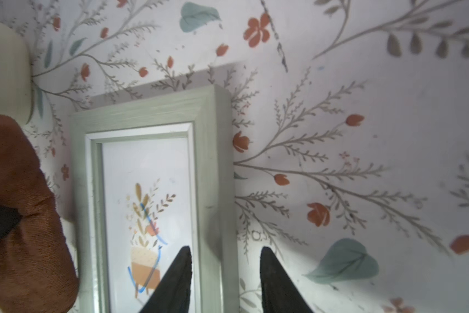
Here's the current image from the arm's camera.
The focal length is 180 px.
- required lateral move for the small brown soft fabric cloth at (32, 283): Left.
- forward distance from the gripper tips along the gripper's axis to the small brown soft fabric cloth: 2.0 cm.
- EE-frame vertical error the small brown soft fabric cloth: Down 5.8 cm.
